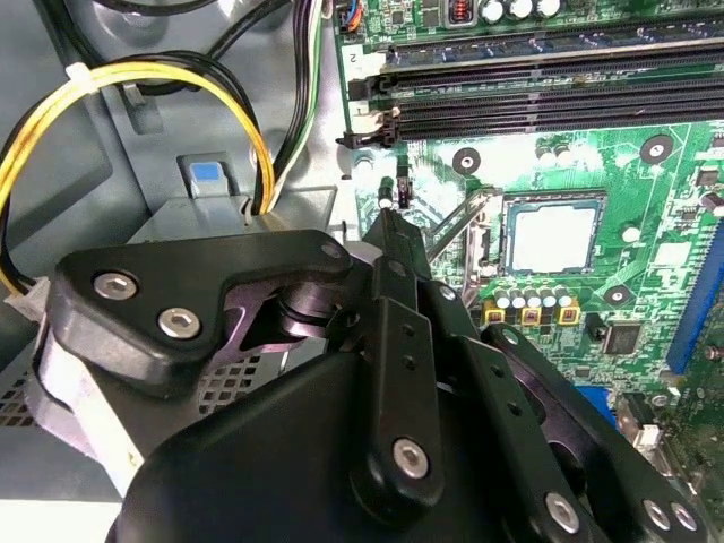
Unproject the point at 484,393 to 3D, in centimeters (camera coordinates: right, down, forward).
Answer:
(2.4, 2.5, 8.7)

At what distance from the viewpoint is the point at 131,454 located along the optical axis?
62 millimetres

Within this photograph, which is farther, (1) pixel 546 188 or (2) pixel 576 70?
(1) pixel 546 188

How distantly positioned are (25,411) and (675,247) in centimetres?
25.3

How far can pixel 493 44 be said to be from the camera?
0.496ft

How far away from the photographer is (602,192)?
0.189 m

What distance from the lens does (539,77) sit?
16.5 centimetres

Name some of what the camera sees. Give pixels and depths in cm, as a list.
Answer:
- glossy green circuit board (634,170): 18.4 cm
- cpu (553,236): 19.9 cm

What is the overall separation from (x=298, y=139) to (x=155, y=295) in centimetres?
12.1

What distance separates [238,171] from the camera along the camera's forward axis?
21.3cm

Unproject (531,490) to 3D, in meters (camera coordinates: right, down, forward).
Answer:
(0.026, 0.034, 0.067)

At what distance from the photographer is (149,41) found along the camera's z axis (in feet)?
0.600

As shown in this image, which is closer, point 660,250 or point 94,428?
point 94,428

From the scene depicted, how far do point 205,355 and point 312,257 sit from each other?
4.3 cm

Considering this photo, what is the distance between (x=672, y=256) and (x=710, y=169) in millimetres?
43

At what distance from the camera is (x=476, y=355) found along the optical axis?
0.098 m

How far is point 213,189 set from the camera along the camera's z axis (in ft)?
0.713

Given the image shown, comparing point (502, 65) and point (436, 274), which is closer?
point (502, 65)
